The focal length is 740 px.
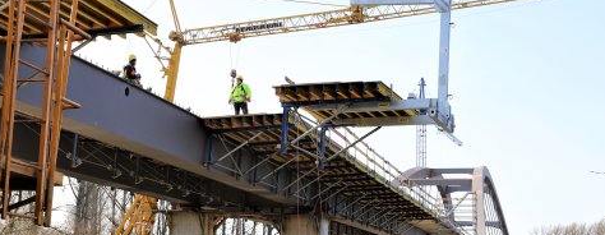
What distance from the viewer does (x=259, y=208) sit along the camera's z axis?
27185 mm

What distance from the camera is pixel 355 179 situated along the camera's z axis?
2614 cm

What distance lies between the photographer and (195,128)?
18.9 metres

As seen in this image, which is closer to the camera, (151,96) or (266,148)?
(151,96)

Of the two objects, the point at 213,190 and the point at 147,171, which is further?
the point at 213,190

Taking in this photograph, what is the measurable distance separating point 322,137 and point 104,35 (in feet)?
27.3

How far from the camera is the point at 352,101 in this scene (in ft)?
58.9

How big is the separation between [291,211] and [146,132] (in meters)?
11.6

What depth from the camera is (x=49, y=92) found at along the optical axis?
19.6ft

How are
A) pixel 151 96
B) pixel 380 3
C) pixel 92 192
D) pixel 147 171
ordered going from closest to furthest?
1. pixel 151 96
2. pixel 147 171
3. pixel 380 3
4. pixel 92 192

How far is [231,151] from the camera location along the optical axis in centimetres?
1960

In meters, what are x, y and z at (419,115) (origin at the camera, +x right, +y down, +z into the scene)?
(2.97, -0.05, 18.80)

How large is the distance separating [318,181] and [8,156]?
2133cm

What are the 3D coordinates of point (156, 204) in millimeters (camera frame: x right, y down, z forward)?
(-6518, 3905, 33349)

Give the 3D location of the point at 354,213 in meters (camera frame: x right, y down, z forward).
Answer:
(2.19, 4.08, 31.33)

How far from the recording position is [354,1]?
24.1m

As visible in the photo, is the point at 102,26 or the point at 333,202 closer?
the point at 102,26

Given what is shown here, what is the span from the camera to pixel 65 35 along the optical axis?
6.62 metres

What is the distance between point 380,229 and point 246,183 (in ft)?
51.1

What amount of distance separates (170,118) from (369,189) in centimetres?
1271

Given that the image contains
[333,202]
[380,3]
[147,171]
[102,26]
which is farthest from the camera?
[333,202]

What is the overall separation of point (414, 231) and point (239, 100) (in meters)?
26.0

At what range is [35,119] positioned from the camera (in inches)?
256
